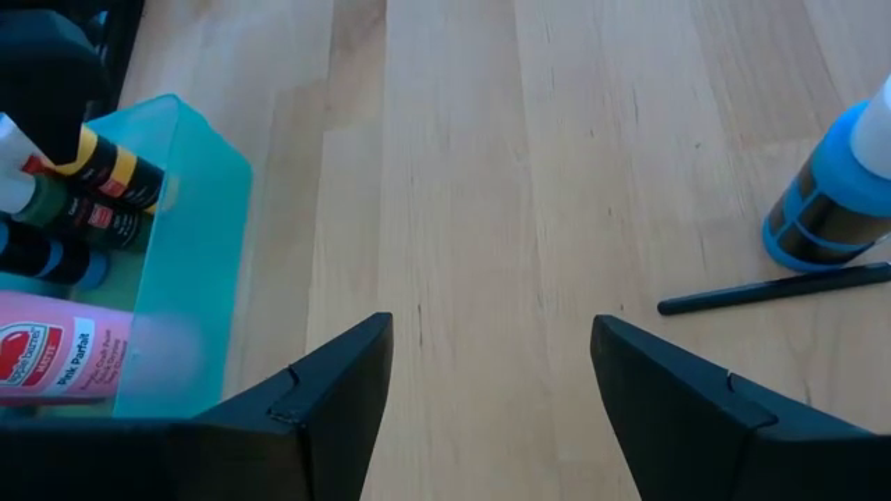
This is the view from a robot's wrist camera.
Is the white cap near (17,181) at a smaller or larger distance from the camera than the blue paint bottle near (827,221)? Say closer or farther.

farther

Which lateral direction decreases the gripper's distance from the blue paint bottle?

right

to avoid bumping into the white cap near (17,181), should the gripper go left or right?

right

